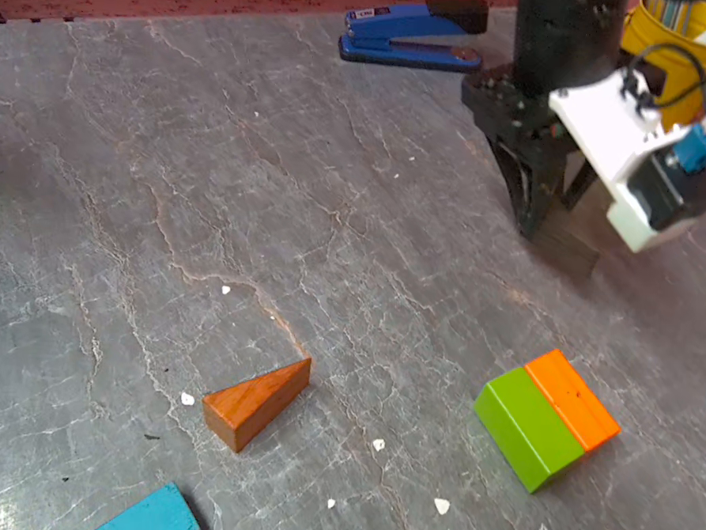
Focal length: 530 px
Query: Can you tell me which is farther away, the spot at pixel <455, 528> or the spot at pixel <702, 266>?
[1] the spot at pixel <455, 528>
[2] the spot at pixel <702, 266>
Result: [2] the spot at pixel <702, 266>
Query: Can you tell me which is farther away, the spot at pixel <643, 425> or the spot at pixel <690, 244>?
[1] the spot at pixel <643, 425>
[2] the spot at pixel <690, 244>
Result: [2] the spot at pixel <690, 244>
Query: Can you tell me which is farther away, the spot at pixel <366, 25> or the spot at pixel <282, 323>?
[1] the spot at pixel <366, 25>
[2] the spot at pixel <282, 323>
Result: [1] the spot at pixel <366, 25>
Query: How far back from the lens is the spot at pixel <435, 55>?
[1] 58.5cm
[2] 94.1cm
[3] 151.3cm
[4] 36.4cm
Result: [1] 58.5cm
